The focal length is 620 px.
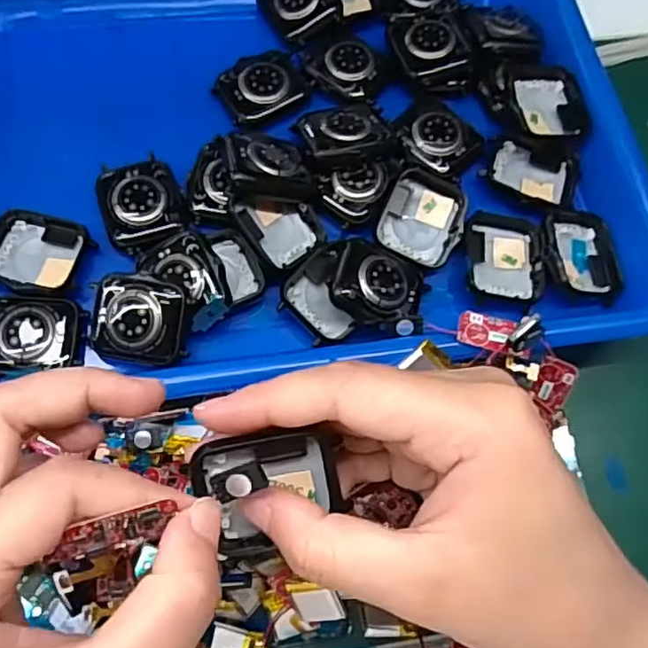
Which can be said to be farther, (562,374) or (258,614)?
(562,374)

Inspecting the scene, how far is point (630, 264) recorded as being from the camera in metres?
0.299

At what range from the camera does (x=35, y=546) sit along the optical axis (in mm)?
135

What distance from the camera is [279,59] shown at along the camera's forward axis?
0.317 metres

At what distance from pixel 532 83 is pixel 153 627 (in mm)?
308

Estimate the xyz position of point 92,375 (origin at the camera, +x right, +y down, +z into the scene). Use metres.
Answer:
(-0.064, 0.014, 0.166)

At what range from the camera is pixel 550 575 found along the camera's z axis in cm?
16.0

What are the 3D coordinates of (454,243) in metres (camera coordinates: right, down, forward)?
(0.060, -0.037, 0.297)

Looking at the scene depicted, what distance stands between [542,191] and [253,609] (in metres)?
0.237

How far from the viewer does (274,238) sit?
11.12 inches

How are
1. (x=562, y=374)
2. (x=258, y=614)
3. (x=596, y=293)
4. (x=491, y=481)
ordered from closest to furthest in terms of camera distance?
(x=491, y=481)
(x=258, y=614)
(x=562, y=374)
(x=596, y=293)

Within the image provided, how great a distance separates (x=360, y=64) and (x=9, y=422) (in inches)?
9.80

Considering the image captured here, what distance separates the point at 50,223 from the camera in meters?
0.270

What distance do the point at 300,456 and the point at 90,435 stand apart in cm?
6.3

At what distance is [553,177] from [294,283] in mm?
146

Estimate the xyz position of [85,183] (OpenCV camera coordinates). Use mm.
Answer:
(-111, -65, 281)

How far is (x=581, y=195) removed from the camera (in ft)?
1.052

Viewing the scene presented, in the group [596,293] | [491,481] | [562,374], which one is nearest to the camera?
[491,481]

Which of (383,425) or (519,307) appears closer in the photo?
(383,425)

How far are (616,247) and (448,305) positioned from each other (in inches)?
3.35

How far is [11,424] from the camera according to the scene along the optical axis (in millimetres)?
153

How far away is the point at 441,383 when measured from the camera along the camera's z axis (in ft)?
0.530

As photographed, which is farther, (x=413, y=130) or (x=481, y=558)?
(x=413, y=130)
